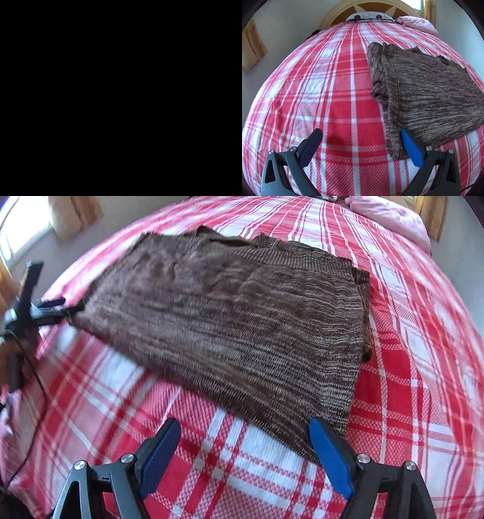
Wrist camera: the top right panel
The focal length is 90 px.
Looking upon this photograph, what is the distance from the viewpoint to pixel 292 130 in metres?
0.118

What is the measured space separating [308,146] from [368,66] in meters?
0.173

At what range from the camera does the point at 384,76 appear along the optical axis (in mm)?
145

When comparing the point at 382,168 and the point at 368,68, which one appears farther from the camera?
the point at 368,68

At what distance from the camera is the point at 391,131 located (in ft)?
0.341

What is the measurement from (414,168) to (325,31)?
110.3cm

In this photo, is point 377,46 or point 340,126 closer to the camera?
point 340,126

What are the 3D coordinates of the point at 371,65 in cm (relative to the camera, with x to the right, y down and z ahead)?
(2.2, -7.7, 17.6)

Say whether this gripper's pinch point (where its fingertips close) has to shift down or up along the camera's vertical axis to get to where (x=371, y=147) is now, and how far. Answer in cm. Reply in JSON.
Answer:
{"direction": "down", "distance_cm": 1.9}

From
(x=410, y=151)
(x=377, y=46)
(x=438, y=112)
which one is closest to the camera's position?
(x=410, y=151)

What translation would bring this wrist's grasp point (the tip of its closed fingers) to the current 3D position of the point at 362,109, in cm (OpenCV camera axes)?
(0.3, -2.4, 0.5)

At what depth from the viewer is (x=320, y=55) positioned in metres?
0.269

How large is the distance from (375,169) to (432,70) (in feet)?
0.789

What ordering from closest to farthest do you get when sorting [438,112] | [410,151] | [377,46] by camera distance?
[410,151], [438,112], [377,46]

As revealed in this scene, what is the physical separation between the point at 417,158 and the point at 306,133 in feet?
0.470

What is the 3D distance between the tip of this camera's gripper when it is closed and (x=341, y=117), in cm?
3.0

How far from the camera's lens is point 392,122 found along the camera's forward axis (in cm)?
10.8

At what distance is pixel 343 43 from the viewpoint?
1.020 ft

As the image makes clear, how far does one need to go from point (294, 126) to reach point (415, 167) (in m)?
0.188

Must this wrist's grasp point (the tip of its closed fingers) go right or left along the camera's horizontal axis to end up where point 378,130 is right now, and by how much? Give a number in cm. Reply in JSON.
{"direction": "right", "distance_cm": 2.4}

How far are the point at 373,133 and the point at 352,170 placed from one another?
0.179ft

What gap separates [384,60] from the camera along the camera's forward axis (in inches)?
6.77

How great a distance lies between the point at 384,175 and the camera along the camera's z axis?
0.080 meters

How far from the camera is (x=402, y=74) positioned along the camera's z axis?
14.9 centimetres

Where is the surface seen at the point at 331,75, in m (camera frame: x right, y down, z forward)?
(-0.064, -0.062, 0.195)

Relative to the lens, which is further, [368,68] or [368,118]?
[368,68]

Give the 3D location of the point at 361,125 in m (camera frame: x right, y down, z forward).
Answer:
(0.001, 0.031, 0.121)
